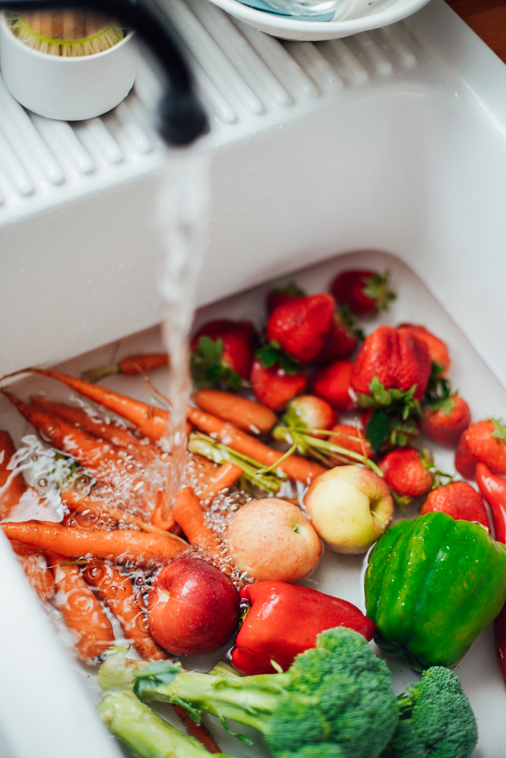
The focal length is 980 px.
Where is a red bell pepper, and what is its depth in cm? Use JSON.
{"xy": [289, 624], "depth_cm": 59.1}
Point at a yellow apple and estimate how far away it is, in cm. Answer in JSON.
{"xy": [273, 540], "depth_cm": 64.0}
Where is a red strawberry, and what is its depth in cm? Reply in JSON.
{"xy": [392, 361], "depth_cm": 69.7}
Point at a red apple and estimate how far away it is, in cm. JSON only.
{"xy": [192, 607], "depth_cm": 59.7}
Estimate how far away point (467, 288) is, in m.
0.744
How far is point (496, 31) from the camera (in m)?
0.669
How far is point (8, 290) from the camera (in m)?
0.623
